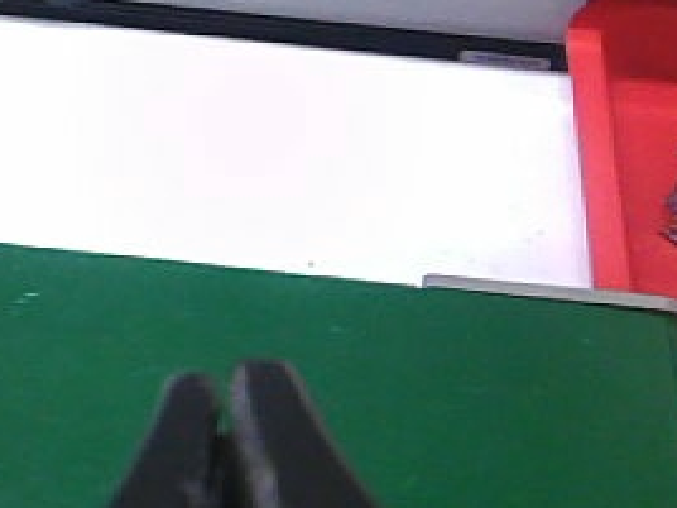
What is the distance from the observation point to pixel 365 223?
1.538 ft

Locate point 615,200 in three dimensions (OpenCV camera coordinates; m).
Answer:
(0.096, -0.019, 0.444)

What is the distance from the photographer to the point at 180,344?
0.347 metres

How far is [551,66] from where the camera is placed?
0.530m

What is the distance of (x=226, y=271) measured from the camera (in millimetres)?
363

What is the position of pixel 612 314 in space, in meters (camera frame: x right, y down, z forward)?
(0.078, 0.017, 0.367)

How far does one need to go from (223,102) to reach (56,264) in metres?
0.161

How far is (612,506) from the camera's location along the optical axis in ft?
1.090

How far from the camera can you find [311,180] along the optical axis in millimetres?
480

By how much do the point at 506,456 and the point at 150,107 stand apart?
229mm

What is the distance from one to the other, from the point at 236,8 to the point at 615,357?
24.5cm

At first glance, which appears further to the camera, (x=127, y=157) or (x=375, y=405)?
(x=127, y=157)

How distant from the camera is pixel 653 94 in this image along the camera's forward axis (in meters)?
0.518

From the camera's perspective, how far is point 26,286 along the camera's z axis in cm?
35.3

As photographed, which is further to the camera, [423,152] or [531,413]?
[423,152]

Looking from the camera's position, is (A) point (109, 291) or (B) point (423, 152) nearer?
(A) point (109, 291)

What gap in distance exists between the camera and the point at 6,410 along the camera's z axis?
1.084 ft

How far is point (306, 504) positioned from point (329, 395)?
0.254 metres

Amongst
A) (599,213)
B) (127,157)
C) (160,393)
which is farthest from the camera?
(127,157)

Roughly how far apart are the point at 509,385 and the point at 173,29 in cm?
25.0

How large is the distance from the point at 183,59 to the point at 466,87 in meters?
0.119

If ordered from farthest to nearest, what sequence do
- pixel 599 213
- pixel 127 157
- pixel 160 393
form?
pixel 127 157, pixel 599 213, pixel 160 393

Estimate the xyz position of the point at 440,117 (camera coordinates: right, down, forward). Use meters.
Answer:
(0.042, -0.056, 0.507)
